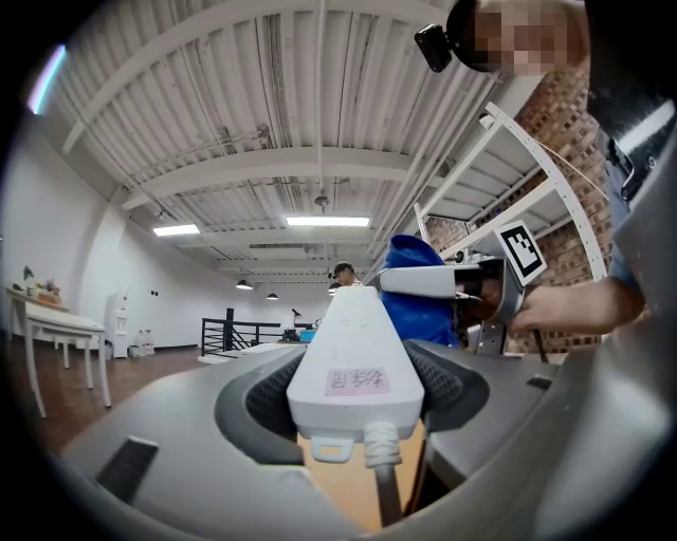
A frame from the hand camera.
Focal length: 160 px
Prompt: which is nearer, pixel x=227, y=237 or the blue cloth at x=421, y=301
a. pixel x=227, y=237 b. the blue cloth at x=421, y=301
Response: b.

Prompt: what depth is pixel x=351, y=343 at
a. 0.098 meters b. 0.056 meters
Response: a.

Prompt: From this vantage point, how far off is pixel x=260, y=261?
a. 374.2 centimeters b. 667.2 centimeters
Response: a.

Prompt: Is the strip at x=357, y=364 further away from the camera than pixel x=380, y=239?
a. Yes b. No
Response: b.

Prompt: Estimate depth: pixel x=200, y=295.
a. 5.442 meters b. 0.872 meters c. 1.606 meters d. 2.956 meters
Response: d.

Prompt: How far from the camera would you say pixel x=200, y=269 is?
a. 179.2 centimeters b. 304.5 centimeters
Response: b.

